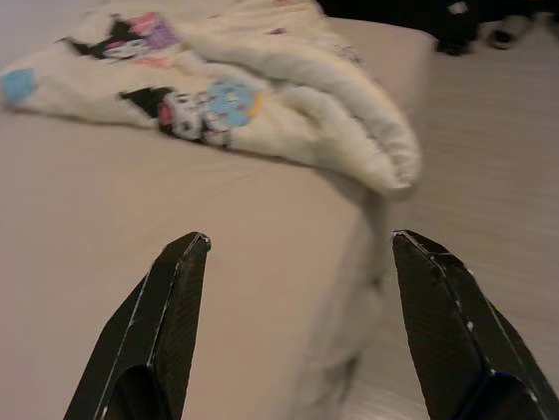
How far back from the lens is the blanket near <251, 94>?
759 millimetres
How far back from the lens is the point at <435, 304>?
87 millimetres
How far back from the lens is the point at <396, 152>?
580 millimetres
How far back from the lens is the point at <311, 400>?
501 millimetres
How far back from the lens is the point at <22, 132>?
888 millimetres
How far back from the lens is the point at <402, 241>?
108 millimetres
